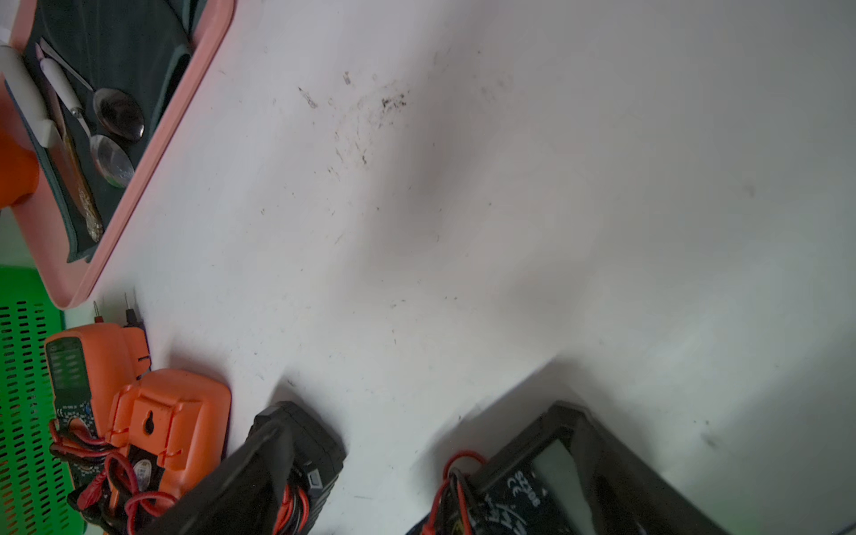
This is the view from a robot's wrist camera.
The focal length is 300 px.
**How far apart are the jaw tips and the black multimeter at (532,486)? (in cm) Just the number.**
7.1

